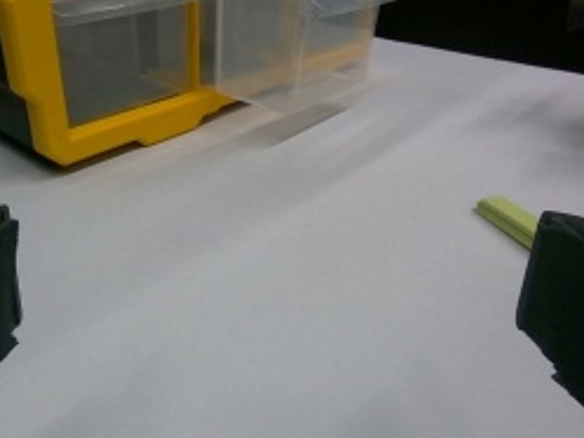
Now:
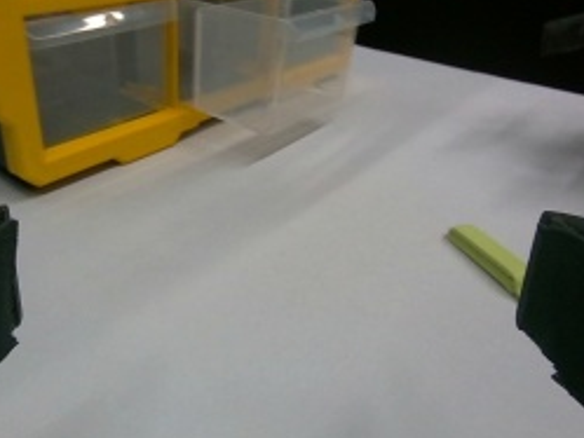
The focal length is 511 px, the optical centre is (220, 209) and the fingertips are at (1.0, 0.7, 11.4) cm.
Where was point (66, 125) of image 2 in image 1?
[90, 108]
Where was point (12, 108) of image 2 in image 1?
[39, 86]
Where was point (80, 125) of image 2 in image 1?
[104, 107]
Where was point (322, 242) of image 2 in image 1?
[346, 217]
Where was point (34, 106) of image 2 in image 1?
[59, 84]
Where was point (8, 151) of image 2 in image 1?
[34, 129]
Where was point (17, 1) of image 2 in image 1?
out of view
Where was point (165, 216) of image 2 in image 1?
[189, 193]
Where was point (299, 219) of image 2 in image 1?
[322, 195]
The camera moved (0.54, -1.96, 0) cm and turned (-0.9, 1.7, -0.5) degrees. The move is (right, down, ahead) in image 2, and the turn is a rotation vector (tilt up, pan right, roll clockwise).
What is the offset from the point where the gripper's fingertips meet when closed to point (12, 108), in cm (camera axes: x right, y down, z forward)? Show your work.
Same point in image 1: (39, 86)
Lens distortion: small
With the camera's turn undone = (39, 86) rotated by (0.9, -1.7, 0.5) degrees = (22, 74)
Parallax in y = 74 − 108 = -34 px
Pixels from centre = 74 − 209 = -135 px
Depth = (focal length × move down − pixels from centre × move ahead) / parallax = (511 × (-1.96) − (-135) × 0) / (-34) = (-1001.56 − 0) / (-34) = -1001.56 / (-34) = 29.5 cm
Right of the camera = (x − centre x) × depth / focal length = (12 − 220) × 29.5 / 511 = -12.0 cm
Down from the camera = (y − centre y) × depth / focal length = (108 − 209) × 29.5 / 511 = -5.8 cm
From the fingertips = (right, down, depth) − fingertips = (-12.0, -5.8, 29.5) − (1.0, 0.7, 11.4) = (-13.0, -6.5, 18.1) cm
Is that point where the fingertips would close? no
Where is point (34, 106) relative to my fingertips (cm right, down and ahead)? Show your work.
Same point in image 1: (59, 84)
Lens distortion: small
With the camera's turn undone = (59, 84) rotated by (0.9, -1.7, 0.5) degrees = (43, 73)
Parallax in y = 73 − 106 = -33 px
Pixels from centre = 73 − 209 = -136 px
Depth = (focal length × move down − pixels from centre × move ahead) / parallax = (511 × (-1.96) − (-136) × 0) / (-33) = (-1001.56 − 0) / (-33) = -1001.56 / (-33) = 30.4 cm
Right of the camera = (x − centre x) × depth / focal length = (34 − 220) × 30.4 / 511 = -11.1 cm
Down from the camera = (y − centre y) × depth / focal length = (106 − 209) × 30.4 / 511 = -6.1 cm
From the fingertips = (right, down, depth) − fingertips = (-11.1, -6.1, 30.4) − (1.0, 0.7, 11.4) = (-12.1, -6.8, 19.0) cm
Is that point where the fingertips would close? no
